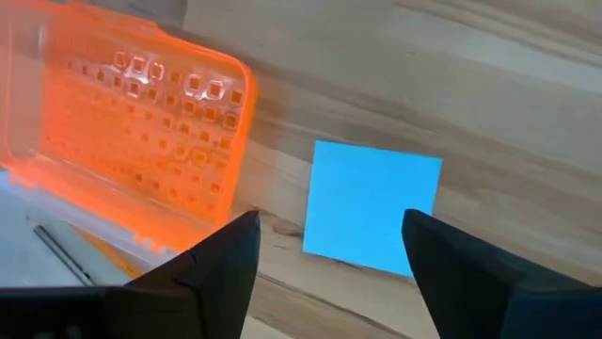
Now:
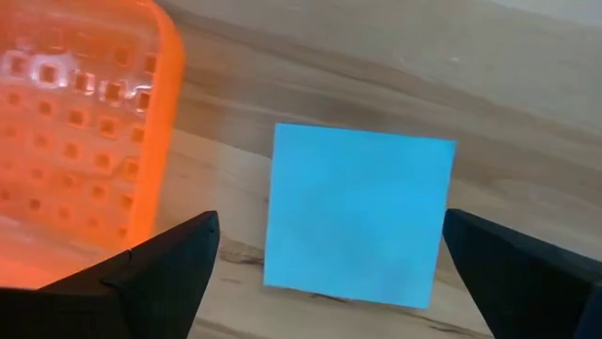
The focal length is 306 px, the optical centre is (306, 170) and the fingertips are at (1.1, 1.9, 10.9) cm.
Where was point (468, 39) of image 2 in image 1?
[456, 86]
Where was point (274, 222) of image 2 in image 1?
[312, 209]
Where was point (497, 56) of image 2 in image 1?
[477, 99]
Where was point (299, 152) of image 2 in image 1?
[329, 161]
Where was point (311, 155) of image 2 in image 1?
[337, 164]
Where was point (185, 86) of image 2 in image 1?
[258, 112]
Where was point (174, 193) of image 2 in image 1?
[244, 183]
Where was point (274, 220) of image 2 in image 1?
[312, 208]
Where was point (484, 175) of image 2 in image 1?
[465, 185]
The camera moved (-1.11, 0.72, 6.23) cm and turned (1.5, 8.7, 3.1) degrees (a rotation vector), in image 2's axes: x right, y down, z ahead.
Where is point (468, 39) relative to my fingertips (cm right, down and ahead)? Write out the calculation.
In image 1: (456, 86)
Lens distortion: small
Without the rotation = (456, 86) rotated by (-1.5, -8.7, -3.1) degrees = (397, 93)
Disparity in x = 397 − 468 = -71 px
Pixels from centre = 397 − 306 = 91 px
Depth = (focal length × move right − pixels from centre × move ahead) / disparity = (306 × (-1.11) − 91 × 6.23) / (-71) = (-339.66 − 566.93) / (-71) = -906.59 / (-71) = 12.8 cm
Right of the camera = (x − centre x) × depth / focal length = (468 − 306) × 12.8 / 306 = 6.8 cm
Down from the camera = (y − centre y) × depth / focal length = (39 − 170) × 12.8 / 306 = -5.5 cm
From the fingertips = (right, down, depth) − fingertips = (6.8, -5.5, 12.8) − (1.1, 1.9, 10.9) = (5.7, -7.4, 1.9) cm
Between the fingers? no
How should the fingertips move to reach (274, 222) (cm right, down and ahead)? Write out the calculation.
In image 1: (312, 209)
Lens distortion: small
Without the rotation = (312, 209) rotated by (-1.5, -8.7, -3.1) degrees = (268, 218)
Disparity in x = 268 − 274 = -6 px, too small to triangulate
Estimated depth ≈ 12.5 cm
Right of the camera = (x − centre x) × depth / focal length = (274 − 306) × 12.5 / 306 = -1.3 cm
Down from the camera = (y − centre y) × depth / focal length = (222 − 170) × 12.5 / 306 = 2.1 cm
From the fingertips = (right, down, depth) − fingertips = (-1.3, 2.1, 12.5) − (1.1, 1.9, 10.9) = (-2.4, 0.2, 1.6) cm
Between the fingers? maybe
